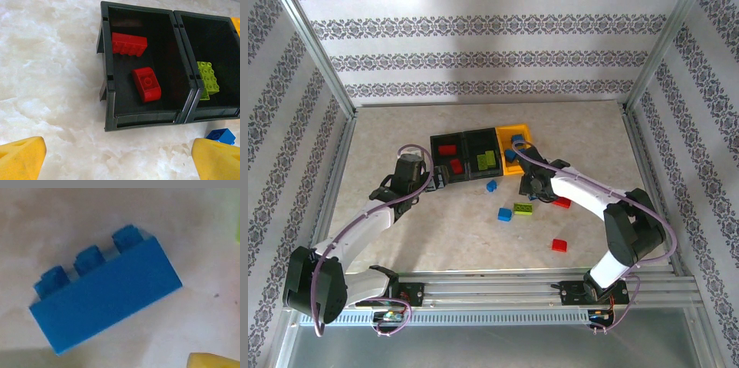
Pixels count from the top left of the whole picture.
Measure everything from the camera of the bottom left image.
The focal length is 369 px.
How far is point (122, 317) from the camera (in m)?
0.120
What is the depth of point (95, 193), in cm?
14.9
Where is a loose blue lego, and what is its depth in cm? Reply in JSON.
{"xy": [106, 300], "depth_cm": 12.0}
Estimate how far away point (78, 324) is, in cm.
12.1
